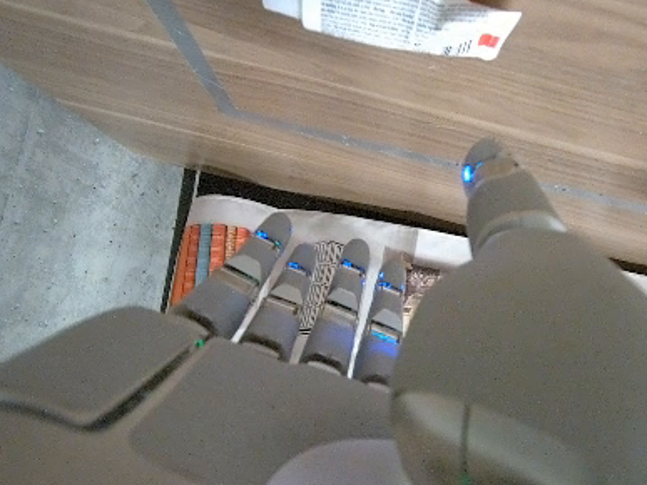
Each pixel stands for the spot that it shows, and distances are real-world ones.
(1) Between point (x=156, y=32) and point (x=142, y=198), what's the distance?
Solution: Looks like 18.5 inches.
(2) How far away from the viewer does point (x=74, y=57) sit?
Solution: I'd estimate 14.3 inches.
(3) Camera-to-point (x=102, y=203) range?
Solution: Point (x=102, y=203) sits about 24.1 inches away.
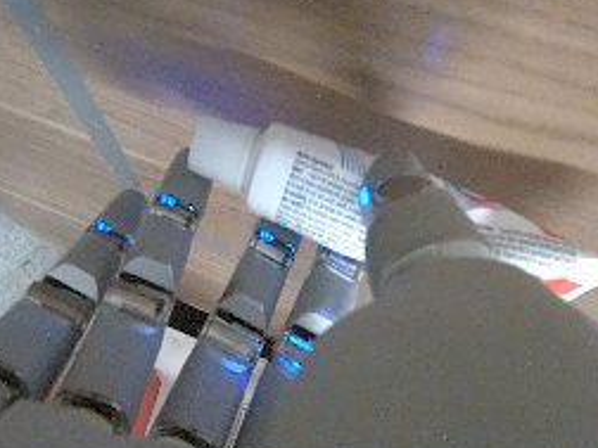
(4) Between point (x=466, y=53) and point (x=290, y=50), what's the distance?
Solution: Looks like 1.9 inches.
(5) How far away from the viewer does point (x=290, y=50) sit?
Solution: I'd estimate 6.2 inches.
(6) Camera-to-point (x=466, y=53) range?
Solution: Point (x=466, y=53) sits about 5.3 inches away.
